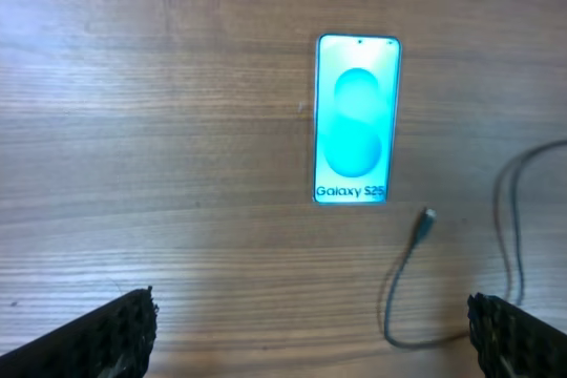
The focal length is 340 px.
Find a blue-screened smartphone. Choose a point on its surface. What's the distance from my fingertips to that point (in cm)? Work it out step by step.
Where the fingertips would meet: pixel (316, 310), depth ≈ 9.5 cm
Blue-screened smartphone: pixel (357, 58), depth ≈ 28.5 cm
Forward = object depth - fingertip depth = 28.5 - 9.5 = 19.0 cm
Right of the fingertips ≈ 3.2 cm
Down from the fingertips ≈ -14.4 cm
Straight-line distance = √(forward² + right² + down²) = √(19.0² + 3.2² + (-14.4)²) = 24.1 cm
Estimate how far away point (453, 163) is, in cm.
33.3
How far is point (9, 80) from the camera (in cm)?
25.8
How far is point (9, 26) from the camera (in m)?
0.25
